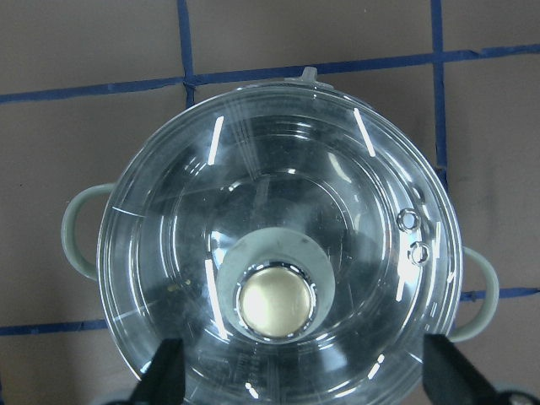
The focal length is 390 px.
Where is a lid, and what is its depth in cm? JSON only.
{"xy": [280, 235], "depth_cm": 22.7}
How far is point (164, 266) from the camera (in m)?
0.31
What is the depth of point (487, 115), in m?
0.38
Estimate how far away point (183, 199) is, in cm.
31.8
